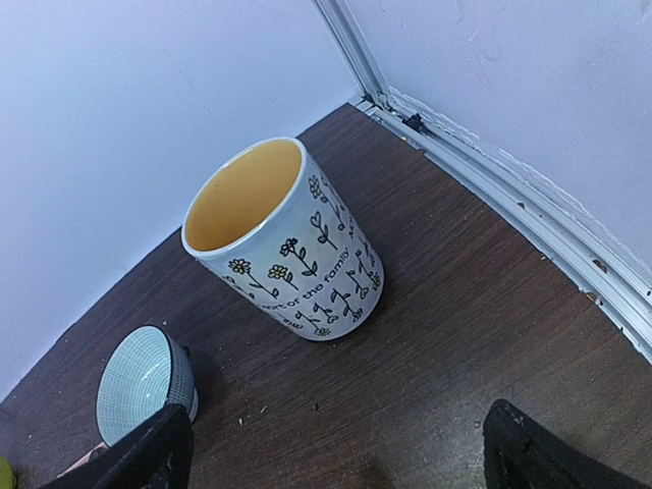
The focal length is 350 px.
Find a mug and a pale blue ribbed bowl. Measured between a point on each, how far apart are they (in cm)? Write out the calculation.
Mug: pixel (268, 224), depth ≈ 15.8 cm
Pale blue ribbed bowl: pixel (148, 372), depth ≈ 27.0 cm
Offset in the image plane ≈ 18.8 cm
Depth offset = 27.0 − 15.8 = 11.2 cm
Distance = √(offset in the image plane² + depth offset²) = √(18.8² + 11.2²) = 21.9 cm
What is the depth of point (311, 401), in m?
0.220
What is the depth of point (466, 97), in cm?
29.3
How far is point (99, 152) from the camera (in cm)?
39.3
